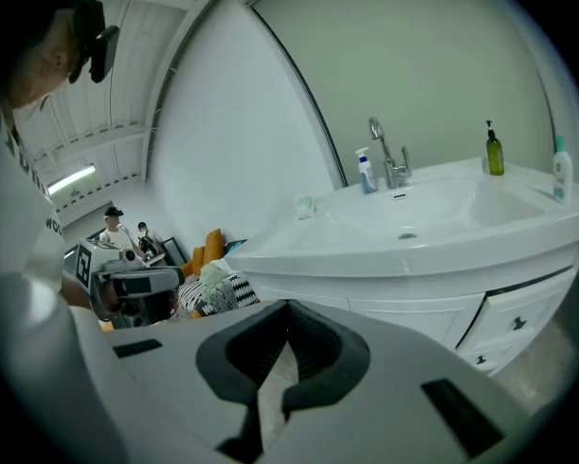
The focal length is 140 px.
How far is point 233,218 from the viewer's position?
1.173m

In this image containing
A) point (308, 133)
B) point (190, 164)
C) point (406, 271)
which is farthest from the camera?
point (190, 164)

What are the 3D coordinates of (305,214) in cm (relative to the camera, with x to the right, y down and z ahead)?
(6.7, -7.1, 59.2)

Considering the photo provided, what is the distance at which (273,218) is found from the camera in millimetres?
937

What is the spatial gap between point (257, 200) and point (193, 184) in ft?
3.045

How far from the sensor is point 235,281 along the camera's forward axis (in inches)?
31.80

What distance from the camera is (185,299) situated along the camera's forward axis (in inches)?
45.22

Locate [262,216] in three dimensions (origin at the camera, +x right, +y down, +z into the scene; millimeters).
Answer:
(-192, -105, 982)

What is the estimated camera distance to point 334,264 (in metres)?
0.221

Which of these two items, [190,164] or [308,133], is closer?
[308,133]

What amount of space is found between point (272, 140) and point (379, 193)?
590mm

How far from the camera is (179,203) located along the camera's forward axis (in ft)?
5.756

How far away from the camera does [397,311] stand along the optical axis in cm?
23.2

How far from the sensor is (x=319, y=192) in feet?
2.271

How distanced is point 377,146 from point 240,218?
1.050 m

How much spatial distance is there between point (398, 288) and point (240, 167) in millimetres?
1011

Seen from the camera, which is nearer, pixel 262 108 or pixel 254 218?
pixel 262 108

